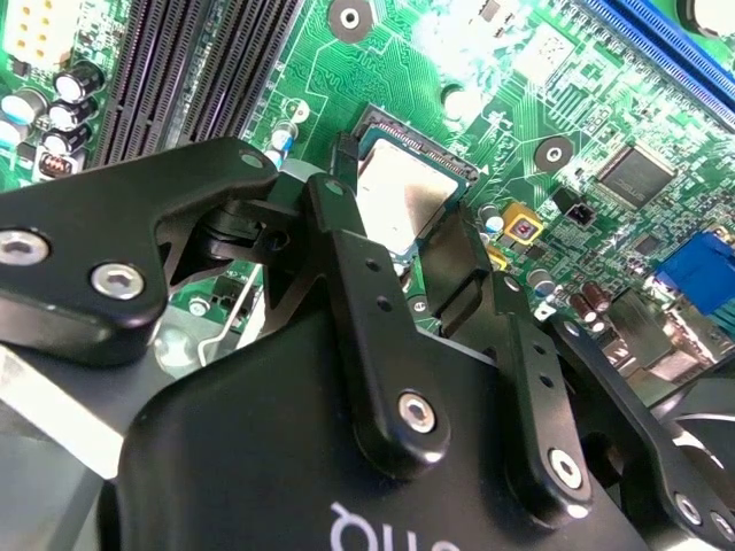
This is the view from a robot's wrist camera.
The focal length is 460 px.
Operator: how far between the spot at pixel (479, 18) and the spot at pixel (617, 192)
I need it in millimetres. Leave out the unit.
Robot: 74
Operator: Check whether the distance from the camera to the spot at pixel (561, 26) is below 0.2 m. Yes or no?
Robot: yes
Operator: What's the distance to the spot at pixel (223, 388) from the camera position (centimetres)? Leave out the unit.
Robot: 6.2
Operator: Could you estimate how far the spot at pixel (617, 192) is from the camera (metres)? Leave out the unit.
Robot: 0.151
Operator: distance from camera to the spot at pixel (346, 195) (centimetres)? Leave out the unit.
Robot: 11.4
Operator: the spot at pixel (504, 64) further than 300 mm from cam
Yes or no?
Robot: no
